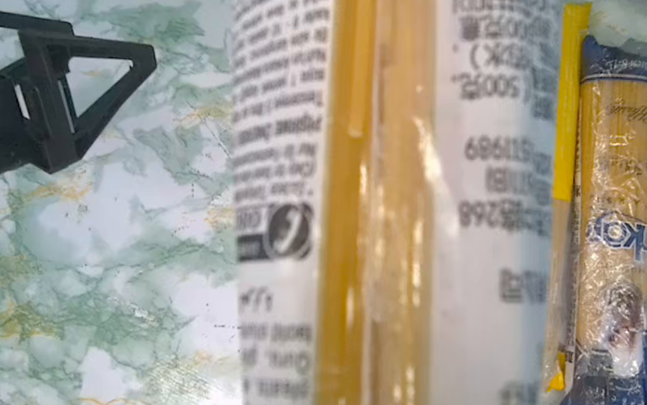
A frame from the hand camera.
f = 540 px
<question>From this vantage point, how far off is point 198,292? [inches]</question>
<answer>Estimated at 18.0in.</answer>
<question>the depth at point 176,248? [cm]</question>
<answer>Looks like 46.6cm.</answer>
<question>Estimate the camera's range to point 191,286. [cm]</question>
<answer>Its depth is about 46.0cm.</answer>
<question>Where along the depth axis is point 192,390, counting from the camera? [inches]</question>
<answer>Estimated at 17.8in.</answer>
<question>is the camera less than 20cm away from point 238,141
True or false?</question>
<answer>true</answer>
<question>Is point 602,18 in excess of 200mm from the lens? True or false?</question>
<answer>true</answer>
